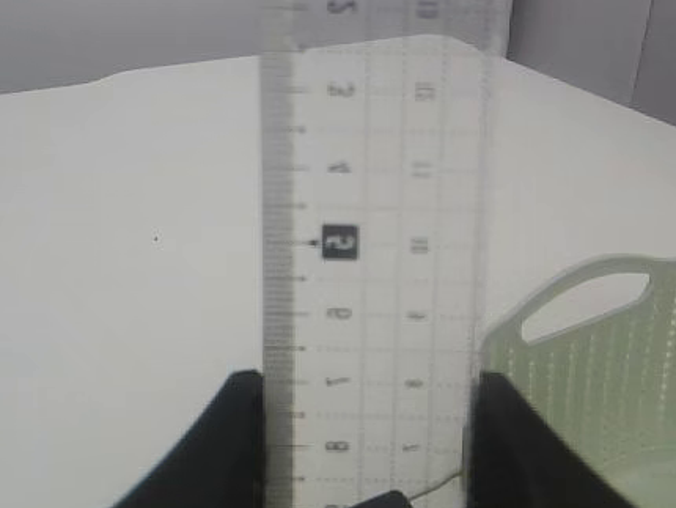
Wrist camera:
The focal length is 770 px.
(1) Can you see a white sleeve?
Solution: Nope
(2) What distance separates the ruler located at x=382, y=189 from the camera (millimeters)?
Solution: About 104mm
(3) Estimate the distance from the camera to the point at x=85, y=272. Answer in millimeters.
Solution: About 458mm
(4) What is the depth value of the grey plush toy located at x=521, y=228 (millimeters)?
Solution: No grey plush toy in view
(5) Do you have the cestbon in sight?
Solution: Nope
